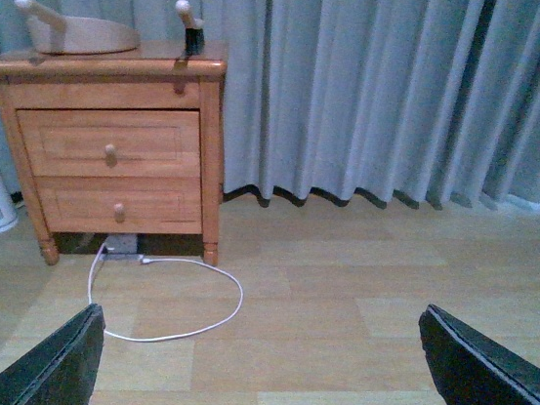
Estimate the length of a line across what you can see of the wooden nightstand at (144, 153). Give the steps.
Physical span ~ 46.3 cm
Edges: (12, 153), (222, 153)
Span in pixels = 222 - 12 = 210 px
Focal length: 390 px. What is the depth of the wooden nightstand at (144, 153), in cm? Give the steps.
Distance = focal length * physical span / span in pixels = 390 * 46.3 / 210 = 86.0 cm
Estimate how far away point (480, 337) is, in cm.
8.5
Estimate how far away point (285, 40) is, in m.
1.007
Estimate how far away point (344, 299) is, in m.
0.933
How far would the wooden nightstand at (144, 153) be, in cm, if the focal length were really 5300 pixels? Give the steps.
Distance = focal length * physical span / span in pixels = 5300 * 46.3 / 210 = 1168.5 cm
